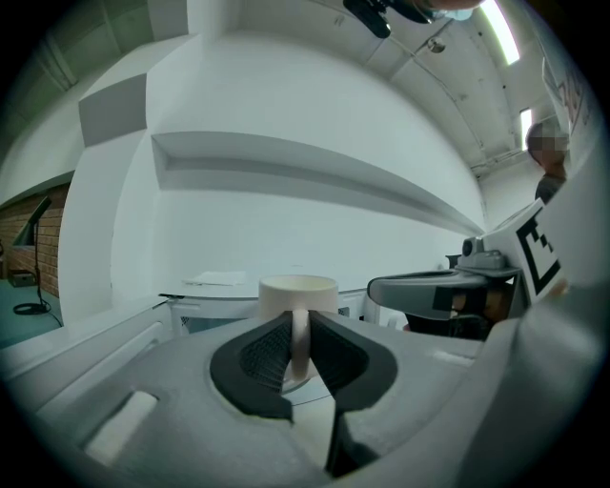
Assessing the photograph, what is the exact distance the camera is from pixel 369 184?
0.74 metres

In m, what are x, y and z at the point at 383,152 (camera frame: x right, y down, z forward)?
(0.402, -0.450, 0.602)

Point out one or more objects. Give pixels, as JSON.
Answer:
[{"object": "cup handle", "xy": [300, 343]}]

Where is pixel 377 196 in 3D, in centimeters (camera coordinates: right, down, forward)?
(43.2, -26.4, 76.3)

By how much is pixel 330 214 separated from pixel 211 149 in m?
0.57

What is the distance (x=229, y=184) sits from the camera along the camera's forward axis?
51.1 centimetres

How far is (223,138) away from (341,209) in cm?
57.2

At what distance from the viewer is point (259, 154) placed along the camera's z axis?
0.51 meters

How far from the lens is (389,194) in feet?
2.63

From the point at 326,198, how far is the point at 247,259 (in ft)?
1.42

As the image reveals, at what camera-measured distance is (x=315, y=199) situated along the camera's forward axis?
0.62 m

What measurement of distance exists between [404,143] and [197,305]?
1.21m

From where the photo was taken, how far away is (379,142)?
60.7cm

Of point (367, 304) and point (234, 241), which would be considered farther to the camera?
point (234, 241)

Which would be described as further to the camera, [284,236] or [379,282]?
[284,236]

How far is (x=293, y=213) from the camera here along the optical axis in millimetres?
587

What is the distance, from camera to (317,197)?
0.63 metres

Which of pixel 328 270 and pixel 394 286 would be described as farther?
pixel 328 270
